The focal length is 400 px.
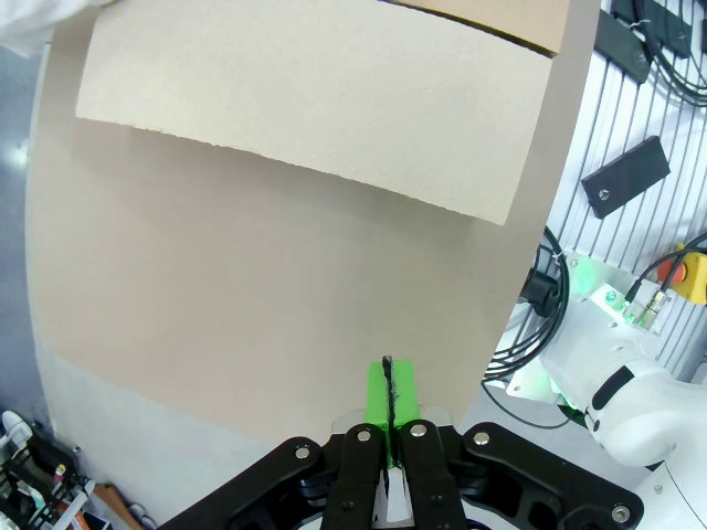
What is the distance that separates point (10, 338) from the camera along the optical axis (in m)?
1.62

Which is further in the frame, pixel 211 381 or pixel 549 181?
pixel 211 381

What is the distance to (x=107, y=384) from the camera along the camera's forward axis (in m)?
1.57

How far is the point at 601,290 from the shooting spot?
1.605 ft

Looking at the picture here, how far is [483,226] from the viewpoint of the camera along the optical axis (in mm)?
362

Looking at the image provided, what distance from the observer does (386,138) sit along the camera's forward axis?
0.735 ft

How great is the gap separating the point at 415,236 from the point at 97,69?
0.31 m

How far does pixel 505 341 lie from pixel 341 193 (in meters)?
0.33

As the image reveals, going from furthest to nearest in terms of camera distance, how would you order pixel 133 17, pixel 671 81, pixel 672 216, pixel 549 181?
pixel 672 216, pixel 671 81, pixel 549 181, pixel 133 17

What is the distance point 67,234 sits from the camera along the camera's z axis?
1.336ft

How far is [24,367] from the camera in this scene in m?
1.67

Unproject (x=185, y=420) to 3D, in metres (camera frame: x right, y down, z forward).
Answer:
(-0.721, 0.661, 1.557)

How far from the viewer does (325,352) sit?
420 mm

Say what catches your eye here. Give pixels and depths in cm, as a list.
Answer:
- ribbed metal panel (619, 122): 44.0 cm
- tan table (254, 320): 41.6 cm
- yellow housing (690, 271): 43.5 cm

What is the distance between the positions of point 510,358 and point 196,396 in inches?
16.94

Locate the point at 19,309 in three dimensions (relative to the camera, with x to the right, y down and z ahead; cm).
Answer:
(-171.4, 21.4, 155.3)

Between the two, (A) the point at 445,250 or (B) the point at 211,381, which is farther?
(B) the point at 211,381

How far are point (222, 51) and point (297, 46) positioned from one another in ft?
0.16
